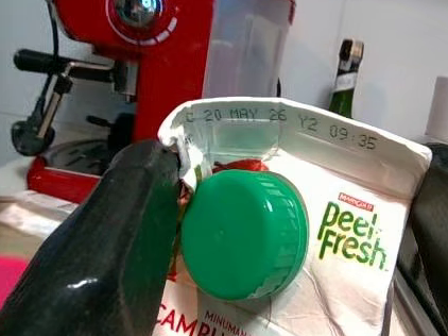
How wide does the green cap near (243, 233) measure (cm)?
2.7 cm
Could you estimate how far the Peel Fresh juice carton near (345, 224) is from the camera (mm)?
92 mm
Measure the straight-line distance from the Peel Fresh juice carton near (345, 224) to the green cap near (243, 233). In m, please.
0.024 m
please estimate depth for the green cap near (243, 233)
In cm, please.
8.2 cm
